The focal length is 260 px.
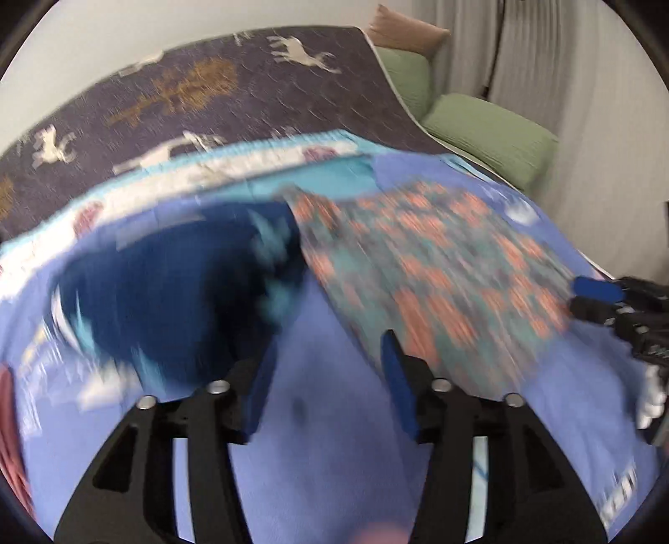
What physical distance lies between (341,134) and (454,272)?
578 millimetres

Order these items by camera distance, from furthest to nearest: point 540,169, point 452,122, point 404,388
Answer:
point 452,122
point 540,169
point 404,388

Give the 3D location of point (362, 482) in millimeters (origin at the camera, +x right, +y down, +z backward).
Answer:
(15, 105, -97)

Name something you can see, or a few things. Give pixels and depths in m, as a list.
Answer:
- dark grey bedspread (259,92): 0.634 m
- bare blue blanket (317,460): 0.106 m
- dark navy garment (180,284): 0.095 m

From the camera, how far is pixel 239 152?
1.702ft

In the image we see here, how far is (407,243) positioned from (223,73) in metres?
0.830

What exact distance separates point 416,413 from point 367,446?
0.218 ft

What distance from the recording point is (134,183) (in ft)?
1.326

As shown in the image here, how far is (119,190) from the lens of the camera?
0.390 meters

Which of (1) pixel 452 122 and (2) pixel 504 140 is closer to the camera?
(2) pixel 504 140

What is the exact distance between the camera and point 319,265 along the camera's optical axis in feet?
0.650

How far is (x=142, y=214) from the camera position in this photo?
0.365m

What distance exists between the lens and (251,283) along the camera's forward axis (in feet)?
0.471

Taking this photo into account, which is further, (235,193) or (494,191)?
(235,193)

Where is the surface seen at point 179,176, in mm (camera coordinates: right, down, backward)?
(-316, -198, -439)

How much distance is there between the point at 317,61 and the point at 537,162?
86.4cm

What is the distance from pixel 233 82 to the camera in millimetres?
608

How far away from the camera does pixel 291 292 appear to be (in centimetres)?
18.3
